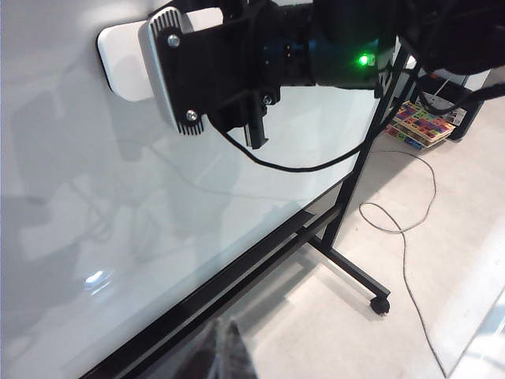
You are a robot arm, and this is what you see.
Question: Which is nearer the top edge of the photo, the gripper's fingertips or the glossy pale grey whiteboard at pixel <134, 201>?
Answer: The glossy pale grey whiteboard at pixel <134, 201>.

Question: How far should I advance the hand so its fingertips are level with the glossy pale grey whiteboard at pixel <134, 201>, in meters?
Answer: 0.300 meters.

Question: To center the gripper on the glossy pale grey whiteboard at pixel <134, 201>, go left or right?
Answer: Left.

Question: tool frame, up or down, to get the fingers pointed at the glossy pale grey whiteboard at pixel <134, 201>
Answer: Down.

